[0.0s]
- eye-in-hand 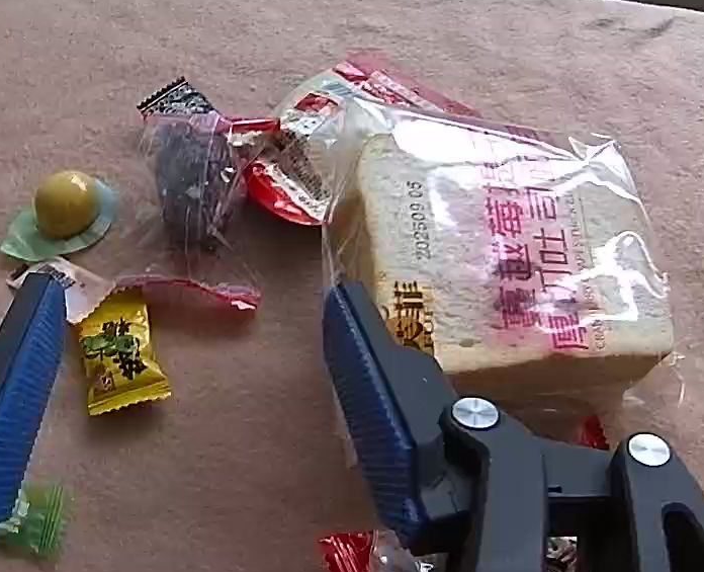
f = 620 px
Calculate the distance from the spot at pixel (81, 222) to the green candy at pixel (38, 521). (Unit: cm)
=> About 12.1cm
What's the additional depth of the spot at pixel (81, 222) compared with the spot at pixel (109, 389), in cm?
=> About 4.0cm
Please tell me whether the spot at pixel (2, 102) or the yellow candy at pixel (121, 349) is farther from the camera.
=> The spot at pixel (2, 102)
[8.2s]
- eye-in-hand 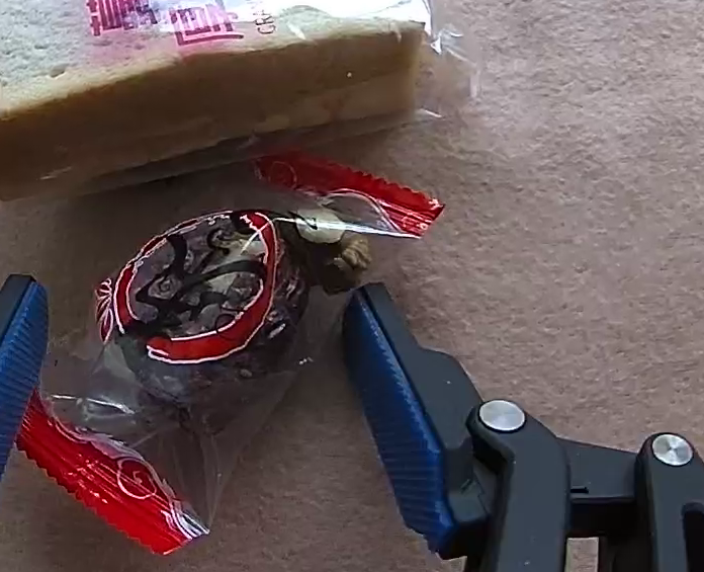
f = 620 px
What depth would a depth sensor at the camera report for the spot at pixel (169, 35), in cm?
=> About 10.8cm
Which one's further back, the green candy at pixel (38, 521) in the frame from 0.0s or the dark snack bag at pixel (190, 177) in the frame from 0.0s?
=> The dark snack bag
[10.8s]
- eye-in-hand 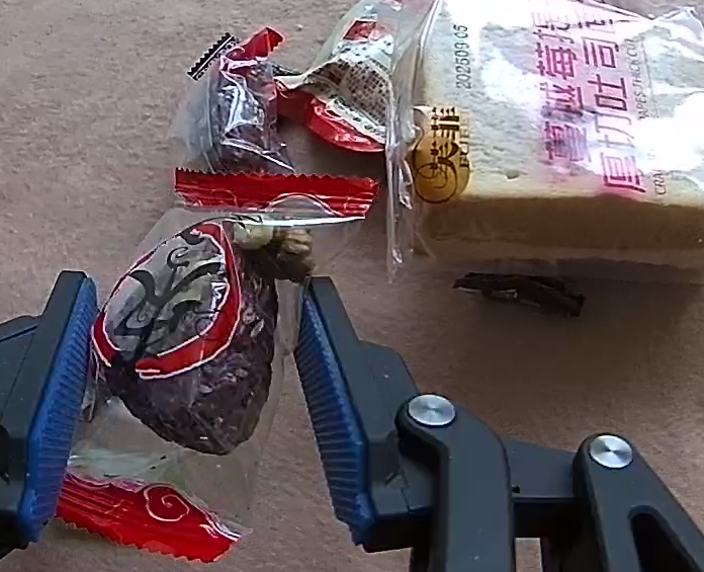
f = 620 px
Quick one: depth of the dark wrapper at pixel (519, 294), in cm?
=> About 18.7cm
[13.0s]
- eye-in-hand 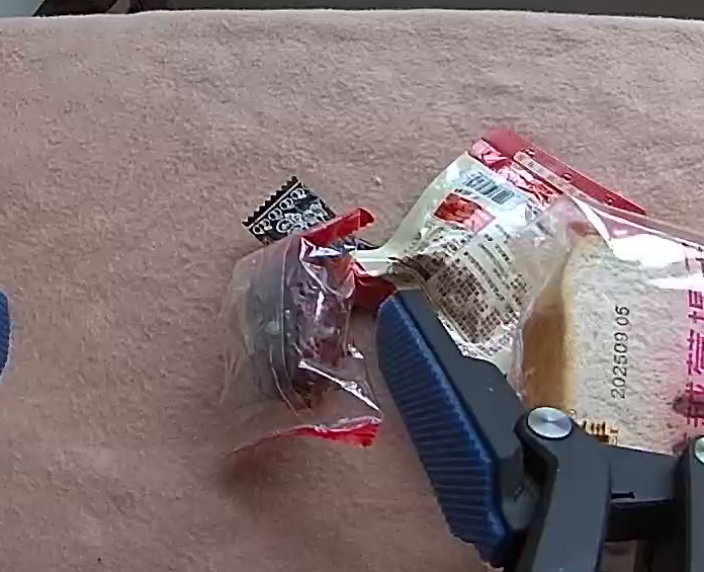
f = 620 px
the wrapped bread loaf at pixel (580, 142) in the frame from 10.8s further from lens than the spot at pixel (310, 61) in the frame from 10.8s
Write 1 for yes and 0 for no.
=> 0
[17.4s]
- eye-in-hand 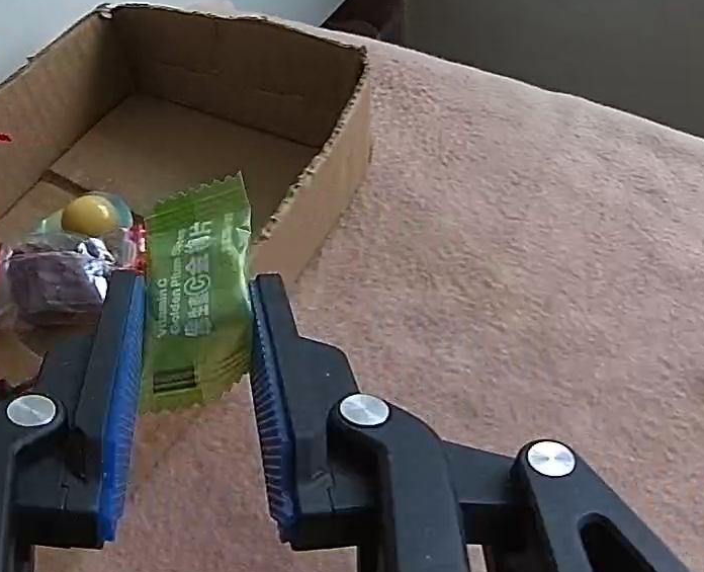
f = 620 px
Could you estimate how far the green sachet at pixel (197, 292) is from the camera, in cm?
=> About 11.2cm
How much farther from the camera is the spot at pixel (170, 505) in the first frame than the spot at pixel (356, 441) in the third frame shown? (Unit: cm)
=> 9.7cm
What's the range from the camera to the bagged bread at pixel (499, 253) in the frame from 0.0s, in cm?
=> About 16.9cm
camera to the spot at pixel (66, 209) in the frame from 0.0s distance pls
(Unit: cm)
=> About 22.5cm
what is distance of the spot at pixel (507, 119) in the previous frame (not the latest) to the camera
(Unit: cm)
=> About 25.1cm
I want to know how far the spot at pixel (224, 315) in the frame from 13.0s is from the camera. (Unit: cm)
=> About 22.6cm
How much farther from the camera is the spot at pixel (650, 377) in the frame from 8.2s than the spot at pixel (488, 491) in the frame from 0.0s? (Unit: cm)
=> 4.7cm
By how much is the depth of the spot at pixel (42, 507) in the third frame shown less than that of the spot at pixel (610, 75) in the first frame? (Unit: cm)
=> 20.8cm
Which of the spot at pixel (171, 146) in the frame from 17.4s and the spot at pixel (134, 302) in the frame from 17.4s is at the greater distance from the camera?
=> The spot at pixel (171, 146) in the frame from 17.4s
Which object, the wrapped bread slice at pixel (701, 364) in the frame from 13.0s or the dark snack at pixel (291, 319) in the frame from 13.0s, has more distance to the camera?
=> The dark snack
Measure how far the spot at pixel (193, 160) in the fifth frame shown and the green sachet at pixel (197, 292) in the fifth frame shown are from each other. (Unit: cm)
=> About 21.3cm
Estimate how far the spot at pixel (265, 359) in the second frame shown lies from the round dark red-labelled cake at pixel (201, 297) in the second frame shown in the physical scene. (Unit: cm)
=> About 1.6cm
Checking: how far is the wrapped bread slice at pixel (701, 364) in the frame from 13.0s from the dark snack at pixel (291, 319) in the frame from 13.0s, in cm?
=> About 11.8cm
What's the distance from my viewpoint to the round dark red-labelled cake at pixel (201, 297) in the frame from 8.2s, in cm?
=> About 10.7cm
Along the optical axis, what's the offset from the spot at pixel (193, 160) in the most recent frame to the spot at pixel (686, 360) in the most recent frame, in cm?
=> About -6.7cm
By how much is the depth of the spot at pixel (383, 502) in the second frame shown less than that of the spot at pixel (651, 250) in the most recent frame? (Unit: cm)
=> 15.3cm
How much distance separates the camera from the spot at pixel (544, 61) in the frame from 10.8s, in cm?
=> About 16.0cm
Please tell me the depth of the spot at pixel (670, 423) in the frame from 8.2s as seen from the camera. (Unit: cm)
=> About 11.5cm
